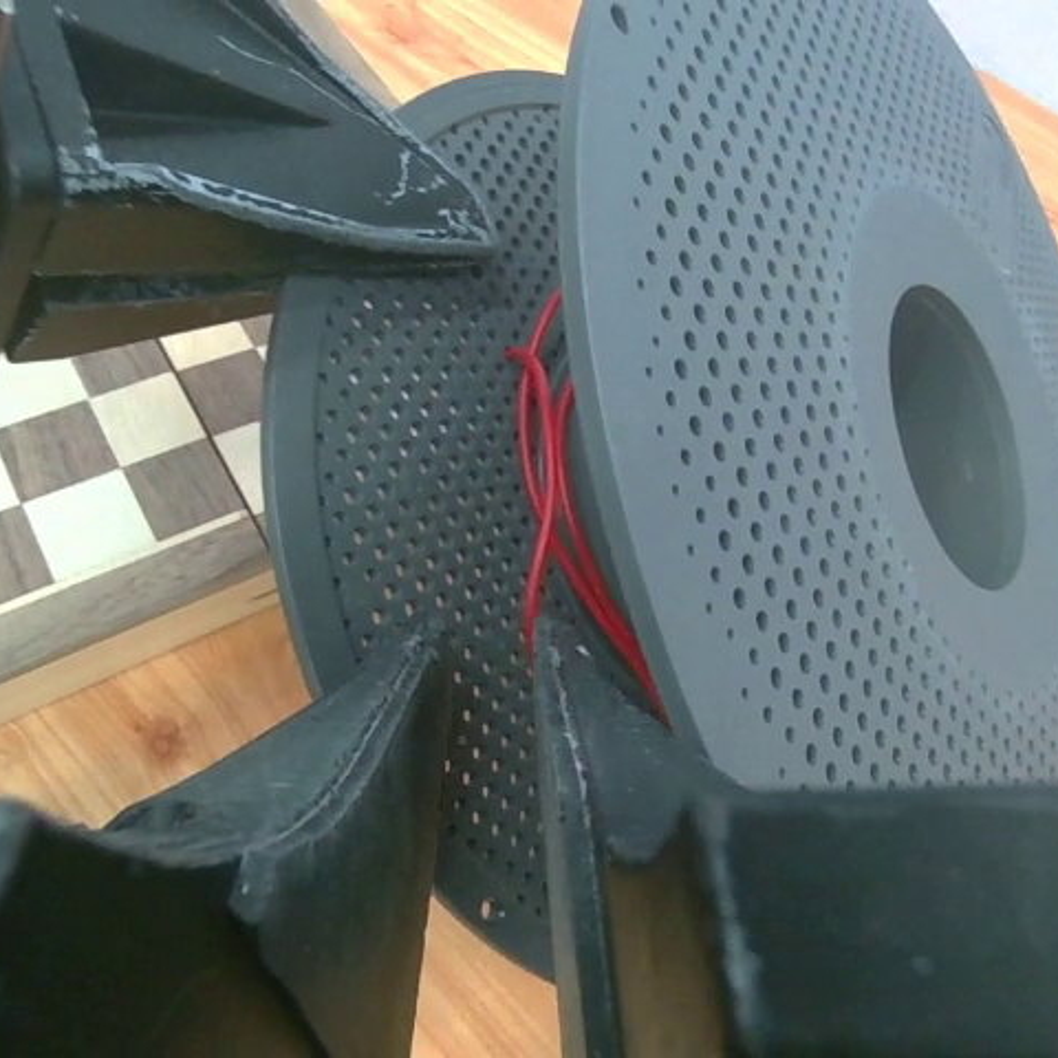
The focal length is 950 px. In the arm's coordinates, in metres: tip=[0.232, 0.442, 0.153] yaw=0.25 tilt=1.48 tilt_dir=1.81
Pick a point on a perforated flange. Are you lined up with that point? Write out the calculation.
Perforated flange: at (400, 527)
Where the gripper would land if lowered vertically: (492, 637)
Offset right in the picture ≈ -0.016 m
Offset up in the picture ≈ 0.014 m
Picture right, in the arm's axes = (cos(yaw), sin(yaw)) = (cos(0.25), sin(0.25)) = (0.969, 0.247)
Picture up, in the arm's axes = (-sin(yaw), cos(yaw)) = (-0.247, 0.969)
Move = offset right · picture right + offset up · picture up = -0.016 · (0.969, 0.247) + 0.014 · (-0.247, 0.969) = (-0.019, 0.010) m
Target = tip + move = (0.232, 0.442) + (-0.019, 0.010) = (0.213, 0.452) m
Distance to move = √((-0.019)² + 0.010²) = 0.021 m
Lined up (within 0.02 m)? 0.021 ≥ 0.02, so no
